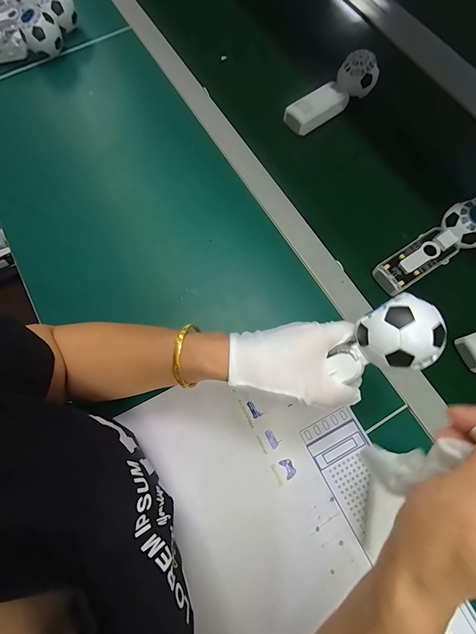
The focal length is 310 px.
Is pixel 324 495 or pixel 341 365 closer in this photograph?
pixel 341 365

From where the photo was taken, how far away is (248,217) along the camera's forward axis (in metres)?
0.849

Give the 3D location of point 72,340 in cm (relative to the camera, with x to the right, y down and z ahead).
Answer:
(-15.9, 2.3, 29.5)

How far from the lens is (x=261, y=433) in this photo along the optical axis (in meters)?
0.360

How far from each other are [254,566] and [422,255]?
414mm

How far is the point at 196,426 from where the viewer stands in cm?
36.5

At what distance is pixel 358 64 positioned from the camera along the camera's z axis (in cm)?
48.0

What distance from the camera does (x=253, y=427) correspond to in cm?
36.3

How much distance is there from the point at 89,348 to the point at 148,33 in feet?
3.177

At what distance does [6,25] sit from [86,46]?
0.395 feet

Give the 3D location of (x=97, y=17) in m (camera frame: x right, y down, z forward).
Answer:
(-0.264, -0.564, 0.578)

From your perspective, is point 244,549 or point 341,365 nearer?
point 341,365

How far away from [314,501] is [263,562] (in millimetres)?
81

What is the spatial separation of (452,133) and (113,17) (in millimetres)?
706

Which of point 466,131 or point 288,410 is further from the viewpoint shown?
point 466,131

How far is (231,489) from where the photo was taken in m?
0.342

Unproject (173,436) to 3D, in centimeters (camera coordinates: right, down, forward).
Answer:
(-7.6, 14.0, 36.0)

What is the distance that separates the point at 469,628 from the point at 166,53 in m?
1.341

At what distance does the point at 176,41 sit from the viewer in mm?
1105

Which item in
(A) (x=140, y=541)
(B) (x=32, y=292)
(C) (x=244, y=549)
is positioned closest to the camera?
(A) (x=140, y=541)

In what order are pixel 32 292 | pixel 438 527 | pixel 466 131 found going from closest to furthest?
pixel 438 527, pixel 32 292, pixel 466 131

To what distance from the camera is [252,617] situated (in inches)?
12.08

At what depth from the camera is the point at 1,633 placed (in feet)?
0.453
